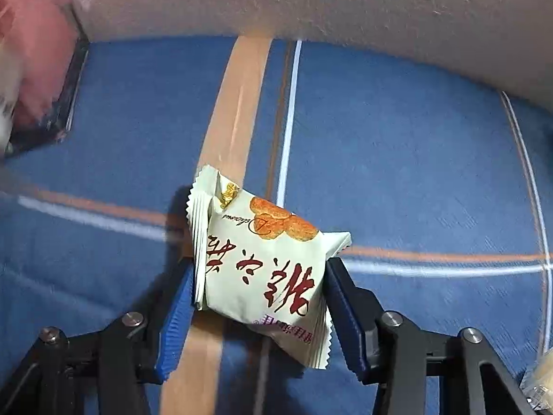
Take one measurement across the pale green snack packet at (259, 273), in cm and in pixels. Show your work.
Physical size ≈ 4.7 cm
Edges: (236, 321), (290, 212)
Apparent size = √((290 − 236)² + (321 − 212)²) = 122 px
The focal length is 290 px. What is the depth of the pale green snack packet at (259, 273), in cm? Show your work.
Distance = focal length × physical size ÷ apparent size = 290 × 4.7 ÷ 122 = 11.2 cm
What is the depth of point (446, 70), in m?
0.188
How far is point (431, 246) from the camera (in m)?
0.137
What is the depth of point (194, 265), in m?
0.109
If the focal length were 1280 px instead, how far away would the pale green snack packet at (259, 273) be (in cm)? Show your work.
Distance = focal length × physical size ÷ apparent size = 1280 × 4.7 ÷ 122 = 49.3 cm
